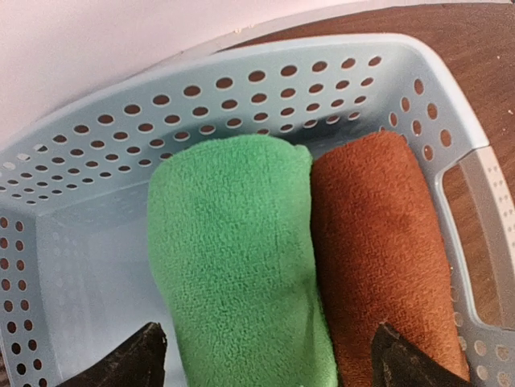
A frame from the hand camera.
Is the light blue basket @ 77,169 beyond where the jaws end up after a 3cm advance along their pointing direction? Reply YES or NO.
YES
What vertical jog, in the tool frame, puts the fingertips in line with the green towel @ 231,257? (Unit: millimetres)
32mm up
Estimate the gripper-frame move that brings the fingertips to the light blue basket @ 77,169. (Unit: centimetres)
11.7cm to the left, 4.7cm up and 7.1cm forward
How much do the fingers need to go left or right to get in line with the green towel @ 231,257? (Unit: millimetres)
13mm to the left
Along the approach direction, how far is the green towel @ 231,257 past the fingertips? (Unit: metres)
0.012m
